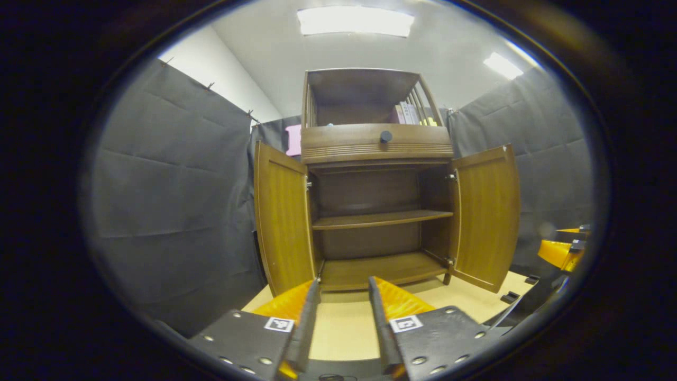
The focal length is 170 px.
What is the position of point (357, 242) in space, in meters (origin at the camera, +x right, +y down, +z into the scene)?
(0.122, 0.349, 1.010)

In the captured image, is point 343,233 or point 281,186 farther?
point 343,233

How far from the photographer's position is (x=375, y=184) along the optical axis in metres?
0.99

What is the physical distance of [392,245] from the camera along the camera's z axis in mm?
1008

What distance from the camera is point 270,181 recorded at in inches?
15.47

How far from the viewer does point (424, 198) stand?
3.004ft

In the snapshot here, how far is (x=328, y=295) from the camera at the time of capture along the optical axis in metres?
0.68

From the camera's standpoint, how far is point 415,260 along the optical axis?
0.83m

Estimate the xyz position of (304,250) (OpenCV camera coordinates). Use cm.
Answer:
(-12.0, 23.4, 57.4)

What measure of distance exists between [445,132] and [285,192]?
697 millimetres

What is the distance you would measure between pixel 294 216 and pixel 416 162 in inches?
20.36

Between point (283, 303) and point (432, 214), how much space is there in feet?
2.33

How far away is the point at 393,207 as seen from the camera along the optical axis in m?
0.99

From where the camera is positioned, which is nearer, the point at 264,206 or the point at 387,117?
the point at 264,206

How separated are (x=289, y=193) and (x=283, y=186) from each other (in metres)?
0.05

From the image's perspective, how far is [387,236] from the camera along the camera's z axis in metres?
1.01

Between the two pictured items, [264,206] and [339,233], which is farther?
[339,233]
